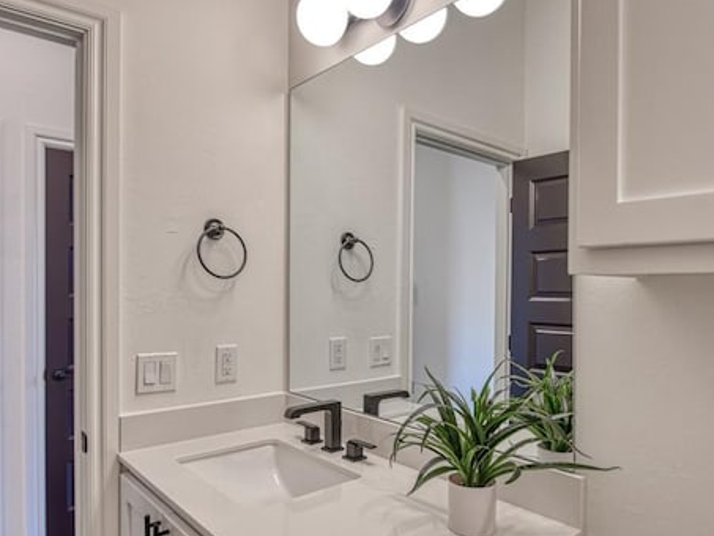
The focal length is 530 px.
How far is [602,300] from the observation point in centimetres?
100

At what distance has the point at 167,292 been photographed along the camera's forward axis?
5.08ft

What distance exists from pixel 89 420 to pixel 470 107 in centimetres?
130

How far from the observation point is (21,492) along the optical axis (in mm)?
2337

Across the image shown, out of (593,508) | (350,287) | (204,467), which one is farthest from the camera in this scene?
(350,287)

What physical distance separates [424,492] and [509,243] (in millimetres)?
592

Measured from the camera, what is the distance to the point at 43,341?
2.39 m

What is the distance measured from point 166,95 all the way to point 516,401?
1.26 meters

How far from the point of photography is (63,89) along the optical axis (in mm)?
2485

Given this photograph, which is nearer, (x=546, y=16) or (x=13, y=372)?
(x=546, y=16)

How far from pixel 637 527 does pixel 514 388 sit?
350 mm

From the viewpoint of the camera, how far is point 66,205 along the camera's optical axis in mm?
2472

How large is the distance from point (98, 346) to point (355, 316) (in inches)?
28.8

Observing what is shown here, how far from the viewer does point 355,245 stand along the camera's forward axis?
1699 mm

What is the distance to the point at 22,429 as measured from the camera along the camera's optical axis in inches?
92.1

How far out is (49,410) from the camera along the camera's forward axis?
2.40m

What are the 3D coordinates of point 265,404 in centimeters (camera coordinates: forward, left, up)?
(173, 30, -45)

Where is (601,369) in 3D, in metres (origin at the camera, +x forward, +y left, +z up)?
(1.00, -0.47, -0.19)

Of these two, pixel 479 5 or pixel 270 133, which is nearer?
pixel 479 5

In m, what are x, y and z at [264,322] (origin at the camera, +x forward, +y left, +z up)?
(1.75, 0.30, -0.18)

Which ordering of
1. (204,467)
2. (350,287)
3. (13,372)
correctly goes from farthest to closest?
(13,372) > (350,287) > (204,467)

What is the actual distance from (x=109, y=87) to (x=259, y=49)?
515mm

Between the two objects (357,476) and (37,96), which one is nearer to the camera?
(357,476)
